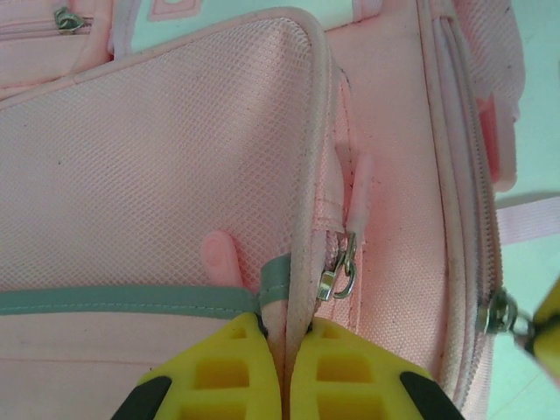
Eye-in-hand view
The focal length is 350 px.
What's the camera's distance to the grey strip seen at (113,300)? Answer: 12.9 cm
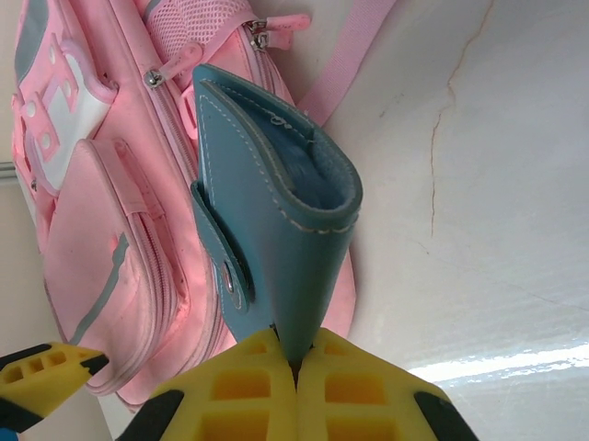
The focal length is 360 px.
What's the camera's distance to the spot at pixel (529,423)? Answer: 20.2 cm
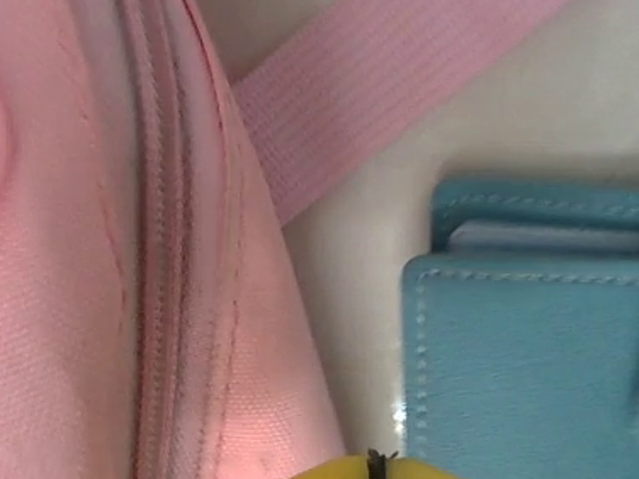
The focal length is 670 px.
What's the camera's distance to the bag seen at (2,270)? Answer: 8.2 cm
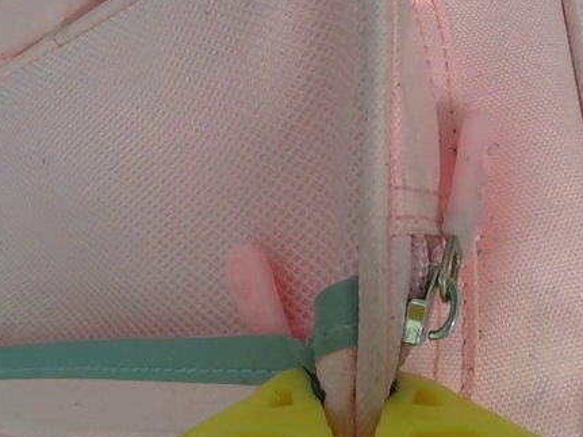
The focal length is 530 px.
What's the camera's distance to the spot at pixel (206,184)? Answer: 12.8 cm
